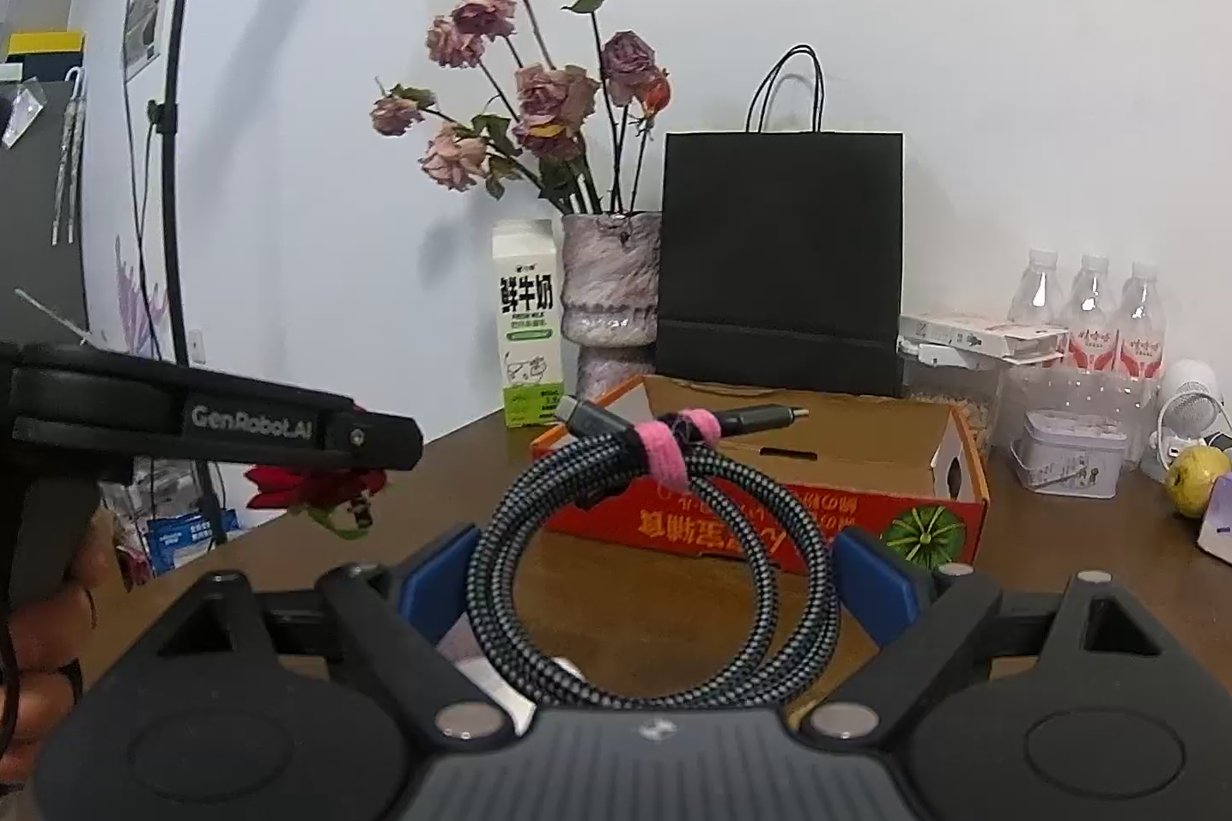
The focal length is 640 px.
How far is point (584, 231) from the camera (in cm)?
67.9
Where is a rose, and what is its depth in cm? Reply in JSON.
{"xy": [459, 51], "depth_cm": 62.0}
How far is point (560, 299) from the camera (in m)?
0.716
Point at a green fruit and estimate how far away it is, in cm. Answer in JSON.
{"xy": [926, 536], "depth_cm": 38.5}
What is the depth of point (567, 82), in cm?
56.4
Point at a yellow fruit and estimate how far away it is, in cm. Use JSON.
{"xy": [1198, 466], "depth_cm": 42.6}
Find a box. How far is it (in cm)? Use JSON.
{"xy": [521, 245], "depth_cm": 69.3}
